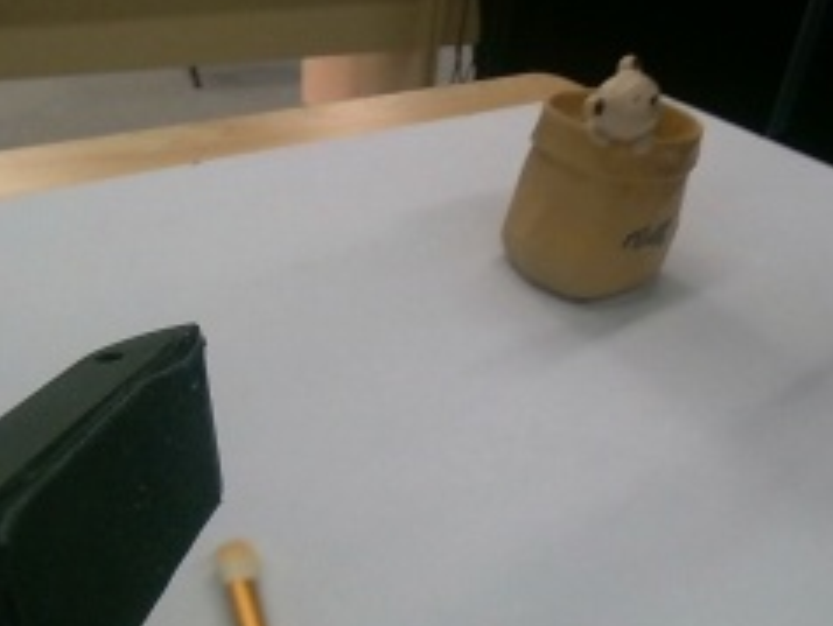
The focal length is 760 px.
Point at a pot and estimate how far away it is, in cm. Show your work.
Location: (603, 201)
Opposite edges: (566, 299), (639, 69)
Apparent span = √((639 − 566)² + (299 − 69)²) = 241 px
Physical span ≈ 10.2 cm
Distance = focal length × physical span / apparent span = 760 × 10.2 / 241 = 32.2 cm
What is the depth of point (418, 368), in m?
0.29
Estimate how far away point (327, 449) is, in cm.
24.7
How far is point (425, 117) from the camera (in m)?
0.56
